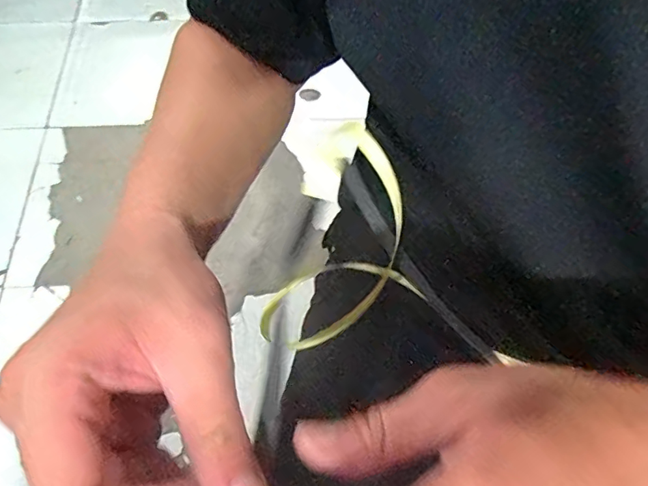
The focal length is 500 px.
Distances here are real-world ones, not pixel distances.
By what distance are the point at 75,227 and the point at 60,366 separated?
828mm

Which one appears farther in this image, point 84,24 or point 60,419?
point 84,24

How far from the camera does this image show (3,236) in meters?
0.855

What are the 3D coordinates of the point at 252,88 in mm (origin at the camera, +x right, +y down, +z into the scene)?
(-49, -101, 321)

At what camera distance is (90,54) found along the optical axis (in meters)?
1.154

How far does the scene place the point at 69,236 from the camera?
2.813ft

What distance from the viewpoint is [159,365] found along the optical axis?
0.539ft

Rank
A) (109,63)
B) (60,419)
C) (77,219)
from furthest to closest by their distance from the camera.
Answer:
(109,63)
(77,219)
(60,419)

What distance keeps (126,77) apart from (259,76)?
1.016m

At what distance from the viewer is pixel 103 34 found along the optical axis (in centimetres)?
122.1

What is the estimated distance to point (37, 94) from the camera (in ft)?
3.713

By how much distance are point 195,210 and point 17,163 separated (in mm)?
950

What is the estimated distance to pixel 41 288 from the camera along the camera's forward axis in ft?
2.711

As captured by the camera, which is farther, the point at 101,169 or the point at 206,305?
the point at 101,169

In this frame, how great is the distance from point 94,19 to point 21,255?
73.9 cm

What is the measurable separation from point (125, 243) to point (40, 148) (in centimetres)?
97.1

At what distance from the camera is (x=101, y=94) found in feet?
3.714

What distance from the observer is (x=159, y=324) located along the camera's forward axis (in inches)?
6.60

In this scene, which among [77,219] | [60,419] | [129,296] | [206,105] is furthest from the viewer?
[77,219]

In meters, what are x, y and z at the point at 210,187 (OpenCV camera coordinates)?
(-0.063, -0.030, 0.262)

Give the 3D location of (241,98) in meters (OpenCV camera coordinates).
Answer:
(-0.055, -0.093, 0.316)

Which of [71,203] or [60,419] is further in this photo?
[71,203]

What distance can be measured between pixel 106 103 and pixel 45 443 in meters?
1.169
